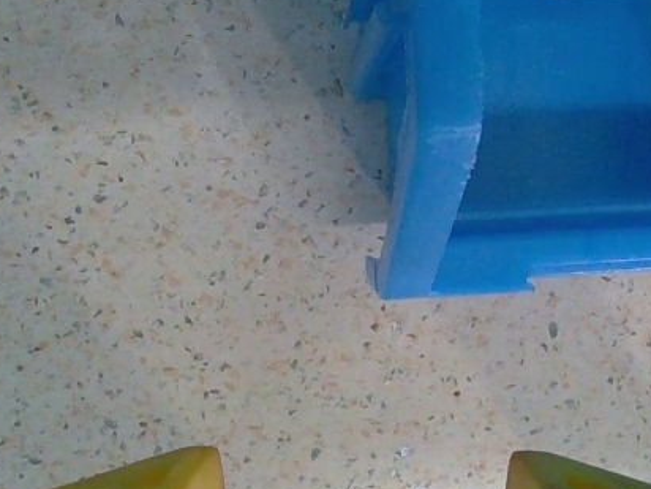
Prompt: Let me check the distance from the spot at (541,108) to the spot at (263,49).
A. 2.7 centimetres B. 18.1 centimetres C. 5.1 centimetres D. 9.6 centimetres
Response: D

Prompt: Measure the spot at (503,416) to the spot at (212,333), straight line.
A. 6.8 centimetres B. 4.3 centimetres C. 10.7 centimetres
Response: C

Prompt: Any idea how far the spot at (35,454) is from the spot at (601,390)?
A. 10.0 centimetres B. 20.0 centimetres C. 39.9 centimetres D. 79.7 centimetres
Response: B

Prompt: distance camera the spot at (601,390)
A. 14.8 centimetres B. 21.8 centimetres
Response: B

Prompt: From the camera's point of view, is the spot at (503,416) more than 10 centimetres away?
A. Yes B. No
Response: A

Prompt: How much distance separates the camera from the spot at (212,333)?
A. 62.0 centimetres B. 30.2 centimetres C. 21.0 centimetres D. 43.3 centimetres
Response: C

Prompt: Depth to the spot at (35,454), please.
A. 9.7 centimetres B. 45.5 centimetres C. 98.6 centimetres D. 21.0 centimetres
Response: D

